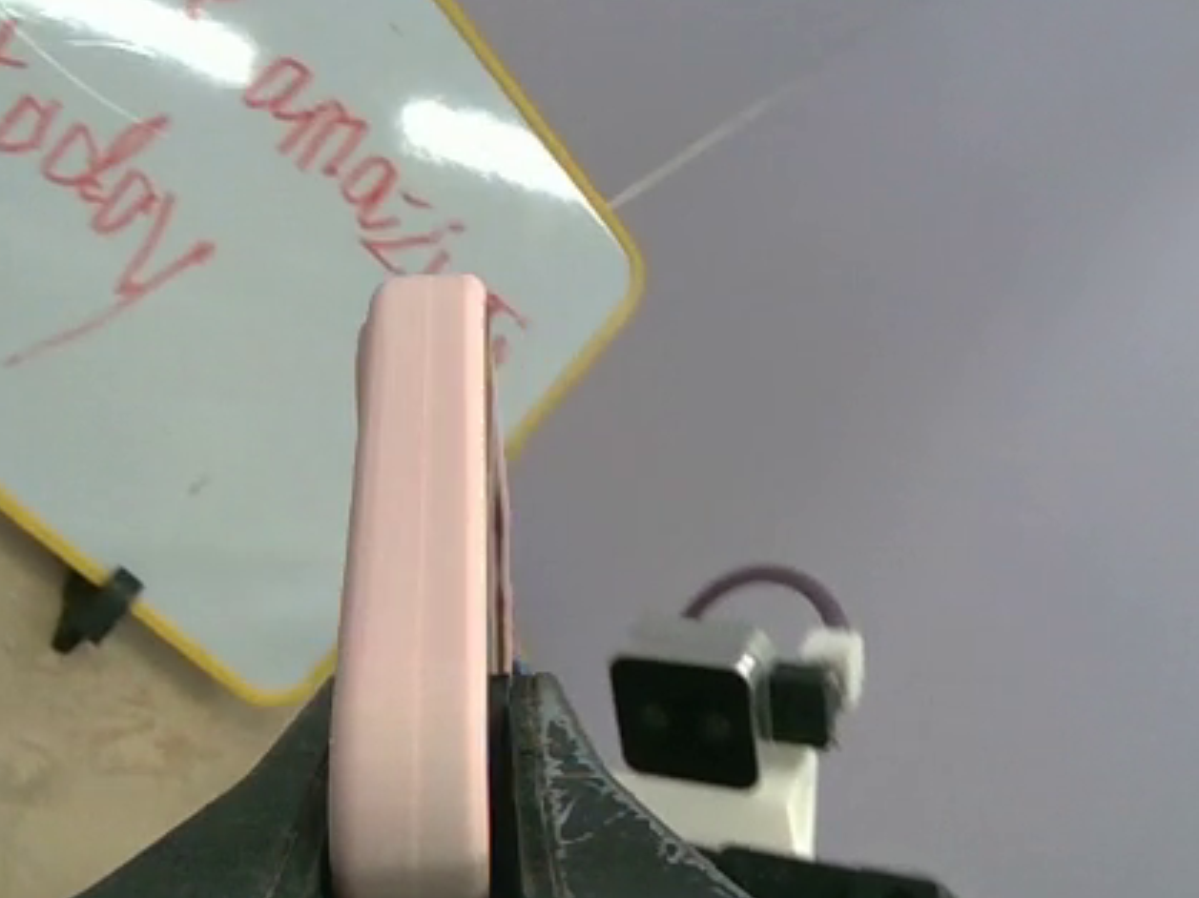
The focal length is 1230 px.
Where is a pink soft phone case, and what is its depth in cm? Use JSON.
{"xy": [424, 519], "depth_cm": 10.6}
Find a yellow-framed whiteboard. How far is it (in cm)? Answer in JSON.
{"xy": [55, 104], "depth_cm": 45.1}
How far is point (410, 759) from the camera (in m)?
0.093
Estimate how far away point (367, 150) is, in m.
0.515
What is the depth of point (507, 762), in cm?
10.8
